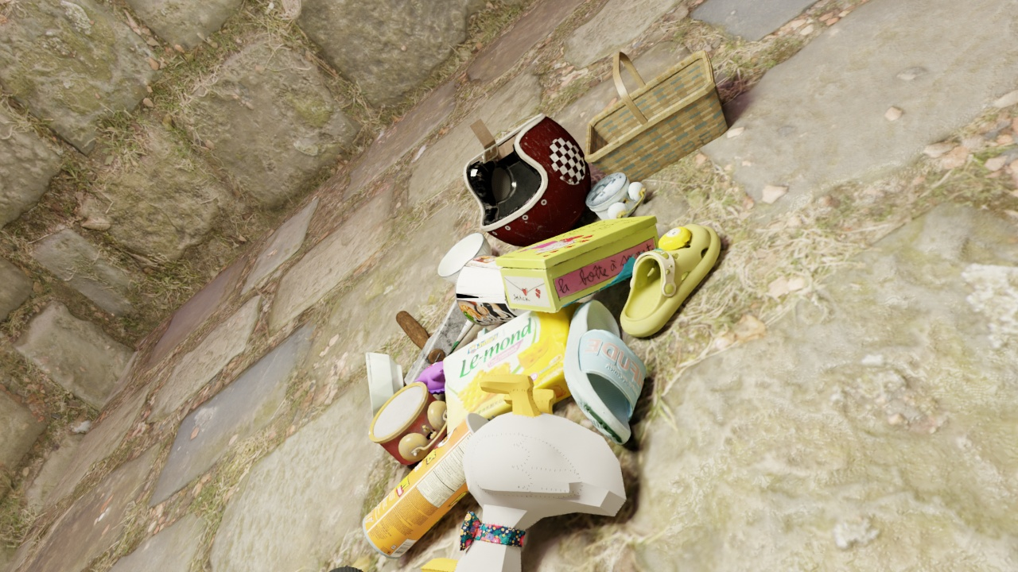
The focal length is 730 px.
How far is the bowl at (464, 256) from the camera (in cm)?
145.0
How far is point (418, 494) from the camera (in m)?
0.949
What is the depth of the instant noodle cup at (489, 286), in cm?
120.6
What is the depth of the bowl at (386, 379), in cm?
130.7
